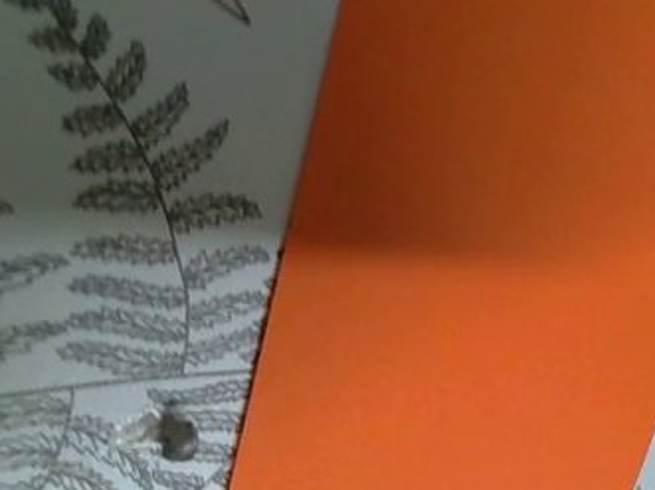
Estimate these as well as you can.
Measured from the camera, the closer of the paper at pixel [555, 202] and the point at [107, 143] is the point at [107, 143].
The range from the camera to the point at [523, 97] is 4.4 in.
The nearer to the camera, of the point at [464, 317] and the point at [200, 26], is the point at [200, 26].
